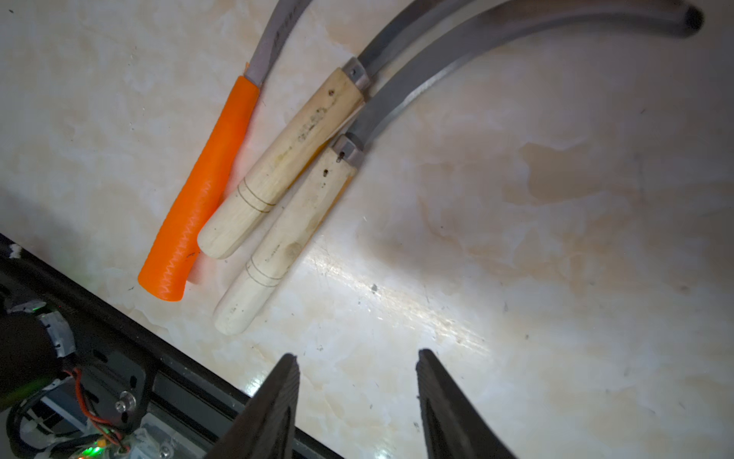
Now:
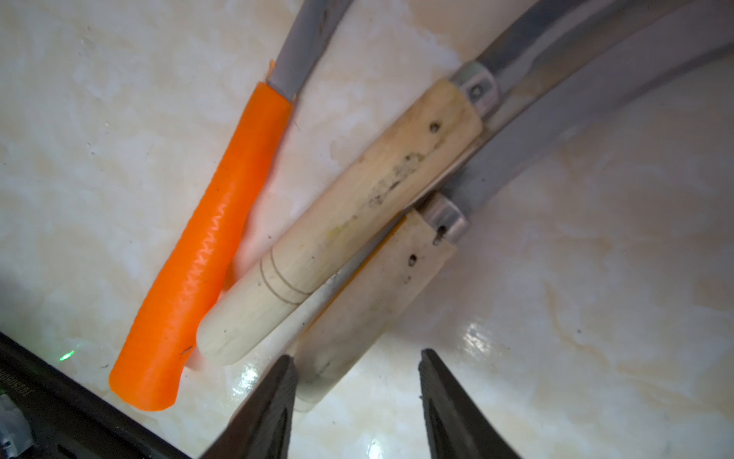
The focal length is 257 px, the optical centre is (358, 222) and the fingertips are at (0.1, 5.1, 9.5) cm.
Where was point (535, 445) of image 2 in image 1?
[425, 316]
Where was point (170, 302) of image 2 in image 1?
[182, 219]
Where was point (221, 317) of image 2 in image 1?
[213, 220]
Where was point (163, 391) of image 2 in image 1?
[175, 286]
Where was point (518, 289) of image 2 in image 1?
[403, 201]
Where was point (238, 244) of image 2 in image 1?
[226, 182]
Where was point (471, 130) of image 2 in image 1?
[353, 94]
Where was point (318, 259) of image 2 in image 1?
[270, 176]
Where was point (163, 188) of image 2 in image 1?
[178, 150]
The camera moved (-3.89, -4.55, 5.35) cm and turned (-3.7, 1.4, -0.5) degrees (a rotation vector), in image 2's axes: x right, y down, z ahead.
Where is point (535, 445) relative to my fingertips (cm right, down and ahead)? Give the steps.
Same point in image 1: (425, 316)
Lens distortion: small
With the camera's turn undone = (425, 316) rotated by (3.7, -1.4, 0.5) degrees = (416, 298)
Shift in y = 298 − 445 = -147 px
Pixels from centre = 298 − 222 = 76 px
Depth = (focal length × move down − pixels from centre × move ahead) ÷ shift = (257 × (-4.55) − 76 × 5.35) ÷ (-147) = (-1169.35 − 406.6) ÷ (-147) = -1575.95 ÷ (-147) = 10.7 cm
Right of the camera ≈ 7.4 cm
Down from the camera ≈ 8.7 cm
Offset = (right, down, depth) − fingertips = (7.4, 8.7, 10.7) − (0.1, 5.1, 9.5) = (7.3, 3.6, 1.2) cm
Is that point where the fingertips would close? no
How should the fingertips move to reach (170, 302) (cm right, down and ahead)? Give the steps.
Same point in image 1: (182, 219)
Lens distortion: small
With the camera's turn undone = (182, 219) rotated by (3.7, -1.4, 0.5) degrees = (172, 201)
Shift in y = 201 − 302 = -101 px
Pixels from centre = 201 − 222 = -21 px
Depth = (focal length × move down − pixels from centre × move ahead) ÷ shift = (257 × (-4.55) − (-21) × 5.35) ÷ (-101) = (-1169.35 − (-112.35)) ÷ (-101) = -1057 ÷ (-101) = 10.5 cm
Right of the camera ≈ -7.7 cm
Down from the camera ≈ 3.0 cm
Offset = (right, down, depth) − fingertips = (-7.7, 3.0, 10.5) − (0.1, 5.1, 9.5) = (-7.8, -2.1, 1.0) cm
Is that point where the fingertips would close? no
